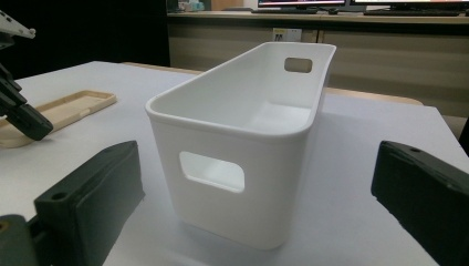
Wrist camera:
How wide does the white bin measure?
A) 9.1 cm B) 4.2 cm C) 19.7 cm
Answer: A
